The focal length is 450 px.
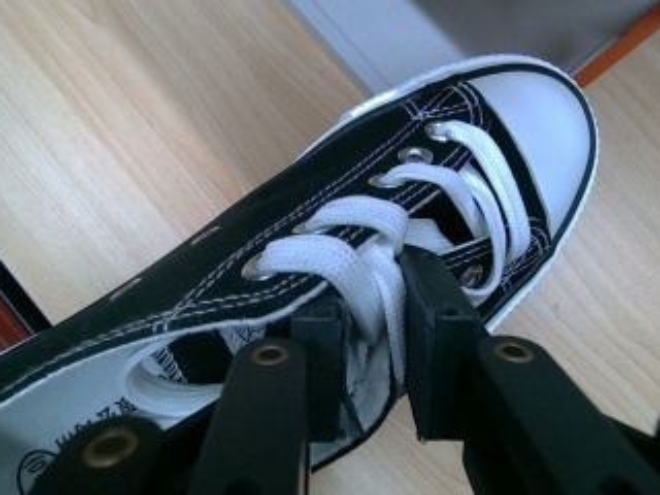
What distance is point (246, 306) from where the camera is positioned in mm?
87

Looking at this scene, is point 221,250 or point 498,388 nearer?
point 498,388

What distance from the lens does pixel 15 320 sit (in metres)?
0.307

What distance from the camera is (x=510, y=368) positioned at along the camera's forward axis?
0.216 feet

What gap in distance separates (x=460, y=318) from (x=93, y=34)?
281 mm

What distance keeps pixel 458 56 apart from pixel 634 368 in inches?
8.09

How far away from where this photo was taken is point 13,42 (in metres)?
0.258

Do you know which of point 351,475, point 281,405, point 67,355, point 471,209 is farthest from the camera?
point 351,475

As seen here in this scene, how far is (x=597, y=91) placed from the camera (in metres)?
0.270

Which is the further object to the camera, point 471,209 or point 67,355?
point 471,209

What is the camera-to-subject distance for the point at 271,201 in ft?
0.365

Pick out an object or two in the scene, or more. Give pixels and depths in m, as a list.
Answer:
- shoe (469,196): 0.126 m

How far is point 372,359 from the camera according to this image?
0.096 metres

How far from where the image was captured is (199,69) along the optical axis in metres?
0.261

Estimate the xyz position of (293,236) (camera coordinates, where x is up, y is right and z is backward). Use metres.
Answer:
(0.002, -0.008, -0.097)

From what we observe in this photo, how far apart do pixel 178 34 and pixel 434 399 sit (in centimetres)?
26.3

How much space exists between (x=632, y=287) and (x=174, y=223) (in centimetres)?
26.6

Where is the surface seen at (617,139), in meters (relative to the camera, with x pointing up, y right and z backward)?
(0.065, 0.173, -0.268)
